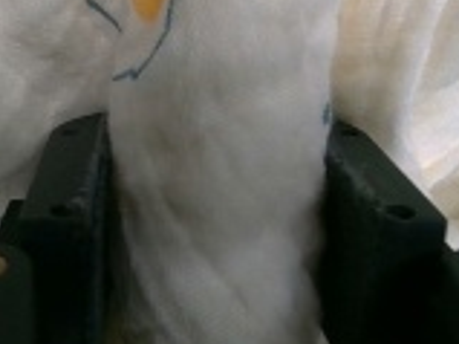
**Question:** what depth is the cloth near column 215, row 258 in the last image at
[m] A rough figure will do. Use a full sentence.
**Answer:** The photo places the cloth near column 215, row 258 in the last image at a depth of 0.08m.

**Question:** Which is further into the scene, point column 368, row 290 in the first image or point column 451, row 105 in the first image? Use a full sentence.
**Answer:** Comparing point column 368, row 290 in the first image with point column 451, row 105 in the first image, the object at greater depth is point column 451, row 105 in the first image.

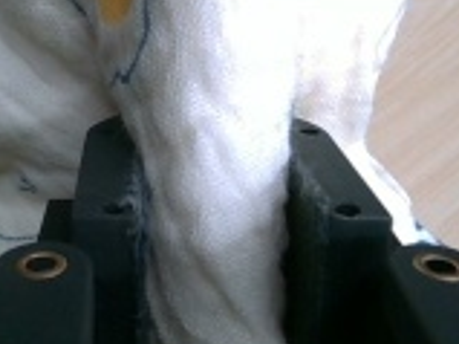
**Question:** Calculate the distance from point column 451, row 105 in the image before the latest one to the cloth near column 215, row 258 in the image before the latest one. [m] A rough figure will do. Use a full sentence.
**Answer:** The segment joining point column 451, row 105 in the image before the latest one and the cloth near column 215, row 258 in the image before the latest one has a length of 0.05m.

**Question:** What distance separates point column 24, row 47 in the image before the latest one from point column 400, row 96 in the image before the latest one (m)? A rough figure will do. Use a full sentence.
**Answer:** The actual distance between point column 24, row 47 in the image before the latest one and point column 400, row 96 in the image before the latest one is close to 0.05m.

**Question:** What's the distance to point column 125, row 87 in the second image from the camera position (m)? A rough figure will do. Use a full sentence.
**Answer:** From where the picture was taken, point column 125, row 87 in the second image is about 0.09m away.

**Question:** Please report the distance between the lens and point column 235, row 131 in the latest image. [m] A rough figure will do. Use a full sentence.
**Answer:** The camera sees point column 235, row 131 in the latest image at a depth of 0.09m.

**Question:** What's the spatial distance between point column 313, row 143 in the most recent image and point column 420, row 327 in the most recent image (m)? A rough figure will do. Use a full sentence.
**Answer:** The 3D distance between point column 313, row 143 in the most recent image and point column 420, row 327 in the most recent image comes to 0.04m.

